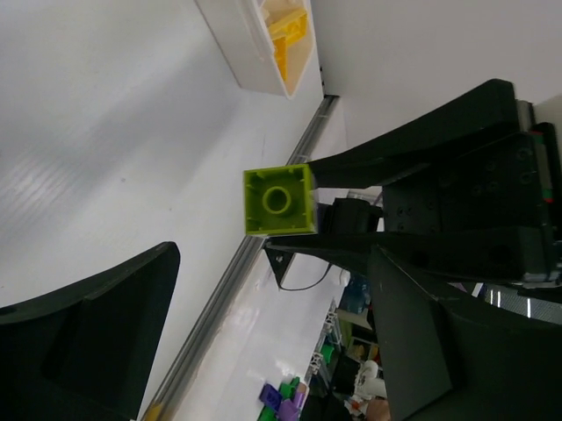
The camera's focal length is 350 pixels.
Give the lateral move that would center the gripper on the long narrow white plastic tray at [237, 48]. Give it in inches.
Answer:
left: 1.6
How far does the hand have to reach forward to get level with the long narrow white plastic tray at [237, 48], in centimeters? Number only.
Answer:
26.0
